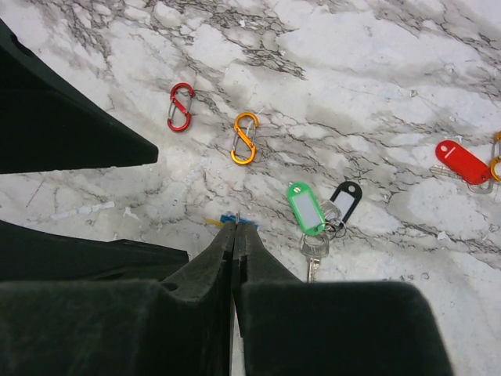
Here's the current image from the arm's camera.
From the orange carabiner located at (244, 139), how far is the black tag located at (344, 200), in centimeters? approx 10.5 centimeters
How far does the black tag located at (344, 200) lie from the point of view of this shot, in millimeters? 269 millimeters, roughly.
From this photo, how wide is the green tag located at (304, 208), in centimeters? 2.2 centimeters, roughly.
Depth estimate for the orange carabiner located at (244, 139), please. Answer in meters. The depth is 0.284 meters.
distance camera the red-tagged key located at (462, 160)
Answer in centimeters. It's about 26.6 centimeters away.
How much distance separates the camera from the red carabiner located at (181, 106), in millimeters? Looks like 299 millimeters.
